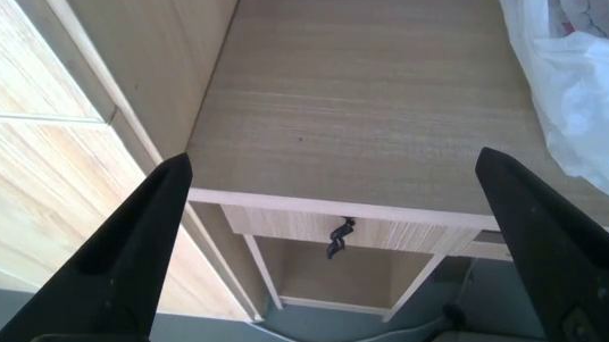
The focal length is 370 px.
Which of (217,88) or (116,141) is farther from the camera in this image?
(217,88)

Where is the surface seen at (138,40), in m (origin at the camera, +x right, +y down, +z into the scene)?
(-0.131, -0.103, 0.291)

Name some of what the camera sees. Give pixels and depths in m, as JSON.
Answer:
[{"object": "bag", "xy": [605, 116], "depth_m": 0.325}]

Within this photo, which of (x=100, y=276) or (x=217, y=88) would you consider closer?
(x=100, y=276)

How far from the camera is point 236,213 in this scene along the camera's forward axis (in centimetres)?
44.9

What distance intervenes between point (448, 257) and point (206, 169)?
0.89 m

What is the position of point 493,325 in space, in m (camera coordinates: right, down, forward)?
(0.502, 0.411, 0.973)

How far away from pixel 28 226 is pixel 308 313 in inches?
28.36

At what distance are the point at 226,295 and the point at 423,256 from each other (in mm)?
373

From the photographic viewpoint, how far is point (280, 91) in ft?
1.45

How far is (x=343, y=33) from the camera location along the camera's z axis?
1.630 feet

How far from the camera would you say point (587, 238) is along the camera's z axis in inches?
3.44

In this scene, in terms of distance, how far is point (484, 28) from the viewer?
0.50 meters

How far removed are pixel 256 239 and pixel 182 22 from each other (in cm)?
34.1

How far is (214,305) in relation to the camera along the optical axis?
0.78 metres

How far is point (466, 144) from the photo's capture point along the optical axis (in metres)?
0.40

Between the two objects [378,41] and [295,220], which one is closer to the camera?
[295,220]

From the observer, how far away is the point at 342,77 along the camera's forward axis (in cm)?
45.2
